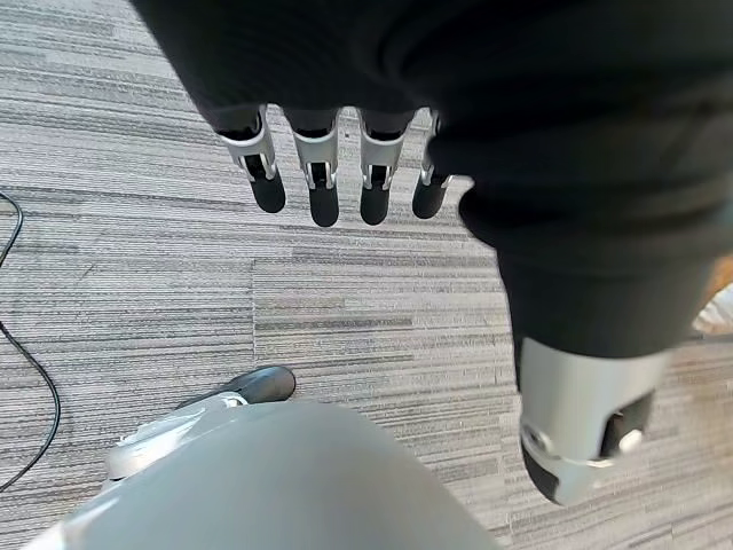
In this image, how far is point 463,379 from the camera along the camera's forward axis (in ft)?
2.13

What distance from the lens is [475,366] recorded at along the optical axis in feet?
2.16

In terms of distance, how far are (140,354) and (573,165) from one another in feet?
2.05

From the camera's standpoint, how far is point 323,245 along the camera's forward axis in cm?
63.1

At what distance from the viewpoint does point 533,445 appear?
0.09 m

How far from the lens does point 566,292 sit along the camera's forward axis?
64 mm

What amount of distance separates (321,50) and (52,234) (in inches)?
25.98

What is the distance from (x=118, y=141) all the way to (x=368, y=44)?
0.69 metres

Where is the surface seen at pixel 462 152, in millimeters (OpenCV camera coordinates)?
(15, -24, 61)

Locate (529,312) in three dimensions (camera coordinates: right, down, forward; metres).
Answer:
(0.031, 0.003, 0.073)

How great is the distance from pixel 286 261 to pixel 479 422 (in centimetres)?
44.4

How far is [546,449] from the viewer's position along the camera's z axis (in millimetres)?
89

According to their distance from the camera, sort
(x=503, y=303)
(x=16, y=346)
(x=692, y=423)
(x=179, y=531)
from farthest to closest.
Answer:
(x=692, y=423) > (x=503, y=303) > (x=16, y=346) > (x=179, y=531)

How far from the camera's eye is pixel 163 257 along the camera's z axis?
0.56m

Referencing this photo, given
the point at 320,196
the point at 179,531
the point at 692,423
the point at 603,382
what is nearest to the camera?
the point at 603,382

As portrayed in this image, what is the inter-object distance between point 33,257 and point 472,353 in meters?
0.71

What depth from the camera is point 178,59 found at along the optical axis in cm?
6.8

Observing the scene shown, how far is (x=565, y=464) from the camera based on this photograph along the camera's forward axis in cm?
8.9

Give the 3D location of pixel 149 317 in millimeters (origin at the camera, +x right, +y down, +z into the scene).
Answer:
(-341, 34, 546)

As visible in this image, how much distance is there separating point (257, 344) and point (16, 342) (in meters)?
0.32

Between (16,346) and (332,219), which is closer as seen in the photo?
(332,219)

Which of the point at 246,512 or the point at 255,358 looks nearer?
the point at 246,512

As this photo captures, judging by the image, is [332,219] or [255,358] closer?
[332,219]
